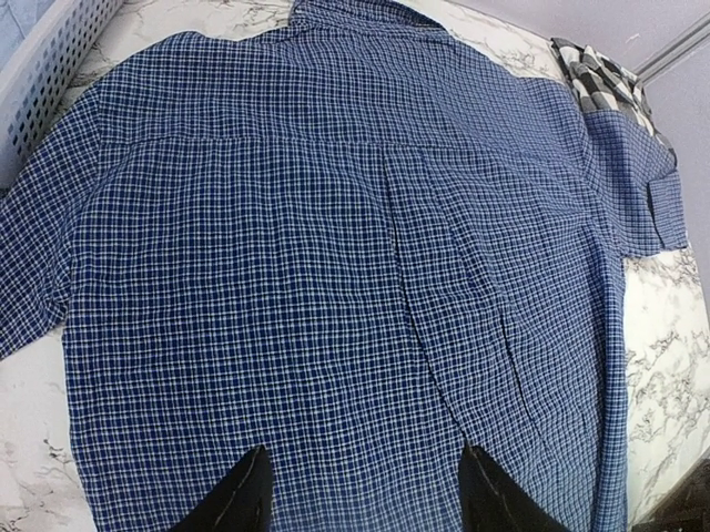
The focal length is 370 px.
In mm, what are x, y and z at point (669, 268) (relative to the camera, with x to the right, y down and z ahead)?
(459, -7, 429)

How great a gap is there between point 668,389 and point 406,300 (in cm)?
40.9

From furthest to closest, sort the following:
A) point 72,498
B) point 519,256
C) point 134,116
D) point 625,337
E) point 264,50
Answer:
point 625,337 > point 519,256 > point 264,50 > point 134,116 > point 72,498

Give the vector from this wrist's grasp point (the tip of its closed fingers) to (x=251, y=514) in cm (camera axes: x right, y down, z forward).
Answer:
(-2.8, 0.6, -1.7)

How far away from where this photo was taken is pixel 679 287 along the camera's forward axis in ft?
1.413

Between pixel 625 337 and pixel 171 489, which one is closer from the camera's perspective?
pixel 171 489

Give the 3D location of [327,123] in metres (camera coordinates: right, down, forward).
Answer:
(-0.028, -0.121, 0.284)

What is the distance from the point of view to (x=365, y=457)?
0.224m

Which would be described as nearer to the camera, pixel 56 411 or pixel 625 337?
pixel 56 411

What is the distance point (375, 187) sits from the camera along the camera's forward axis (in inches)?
11.25

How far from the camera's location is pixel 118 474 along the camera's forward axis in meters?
0.174

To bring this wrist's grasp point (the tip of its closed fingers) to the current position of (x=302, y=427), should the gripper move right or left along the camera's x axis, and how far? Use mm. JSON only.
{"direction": "left", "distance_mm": 39}

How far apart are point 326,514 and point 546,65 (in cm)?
59.5

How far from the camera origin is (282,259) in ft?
0.785

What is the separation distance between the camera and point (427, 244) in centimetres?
28.0

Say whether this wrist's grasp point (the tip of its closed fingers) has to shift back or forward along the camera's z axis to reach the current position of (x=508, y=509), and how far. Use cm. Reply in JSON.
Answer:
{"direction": "back", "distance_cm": 3.3}

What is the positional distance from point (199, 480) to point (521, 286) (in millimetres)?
291

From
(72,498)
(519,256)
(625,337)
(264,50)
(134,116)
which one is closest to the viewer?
(72,498)

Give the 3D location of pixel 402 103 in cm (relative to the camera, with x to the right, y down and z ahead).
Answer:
(3.6, -15.3, 31.3)

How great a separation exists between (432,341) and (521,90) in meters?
0.335

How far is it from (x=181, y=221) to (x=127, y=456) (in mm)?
155

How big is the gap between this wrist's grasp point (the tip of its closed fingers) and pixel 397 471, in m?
0.163

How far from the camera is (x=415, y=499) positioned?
0.748ft

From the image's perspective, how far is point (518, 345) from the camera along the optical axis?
0.937 ft

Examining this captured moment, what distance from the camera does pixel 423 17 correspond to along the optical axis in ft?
1.146

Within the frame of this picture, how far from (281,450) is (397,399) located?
8.6cm
